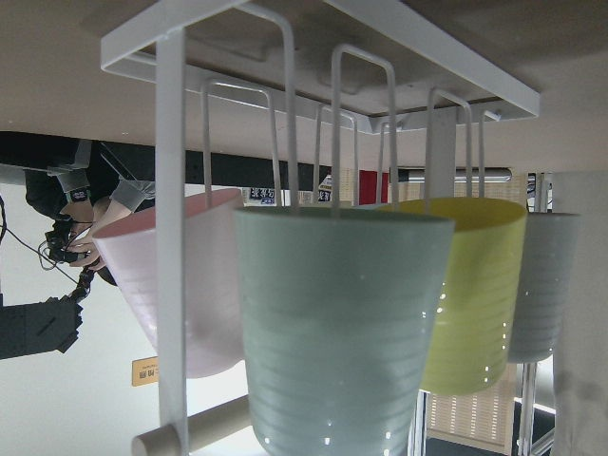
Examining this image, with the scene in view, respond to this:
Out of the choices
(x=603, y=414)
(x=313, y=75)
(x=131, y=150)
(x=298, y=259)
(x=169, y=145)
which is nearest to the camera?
(x=298, y=259)

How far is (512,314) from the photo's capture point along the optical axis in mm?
200

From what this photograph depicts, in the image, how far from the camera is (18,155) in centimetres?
52.1

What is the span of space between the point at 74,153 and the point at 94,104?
249 mm

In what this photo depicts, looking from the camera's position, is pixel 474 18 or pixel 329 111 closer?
pixel 474 18

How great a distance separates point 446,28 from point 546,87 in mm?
121

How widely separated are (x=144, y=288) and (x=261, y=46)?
4.94 inches

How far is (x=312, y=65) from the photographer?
0.239 metres

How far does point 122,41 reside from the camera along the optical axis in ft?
0.620

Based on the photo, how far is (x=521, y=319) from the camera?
0.769 feet

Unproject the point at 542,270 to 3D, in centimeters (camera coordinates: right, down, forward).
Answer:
(12.4, 2.1, 22.9)

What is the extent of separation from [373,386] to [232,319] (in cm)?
9.8

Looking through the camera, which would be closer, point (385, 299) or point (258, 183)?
point (385, 299)

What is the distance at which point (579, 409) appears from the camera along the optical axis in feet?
4.327

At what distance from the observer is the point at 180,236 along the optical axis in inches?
6.34

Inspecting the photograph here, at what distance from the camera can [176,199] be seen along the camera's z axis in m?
0.162

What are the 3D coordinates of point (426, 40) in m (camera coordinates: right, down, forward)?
(0.048, -0.075, 0.174)

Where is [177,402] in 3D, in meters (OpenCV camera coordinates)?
(-0.048, 0.064, 0.166)

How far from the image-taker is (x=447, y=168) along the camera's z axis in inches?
12.83

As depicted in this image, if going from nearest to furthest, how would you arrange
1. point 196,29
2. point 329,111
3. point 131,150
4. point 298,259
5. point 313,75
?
point 298,259 → point 196,29 → point 313,75 → point 329,111 → point 131,150

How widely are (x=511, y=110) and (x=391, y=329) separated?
224 mm

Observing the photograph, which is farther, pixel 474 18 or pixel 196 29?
pixel 196 29

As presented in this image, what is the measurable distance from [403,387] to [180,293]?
8.4 centimetres
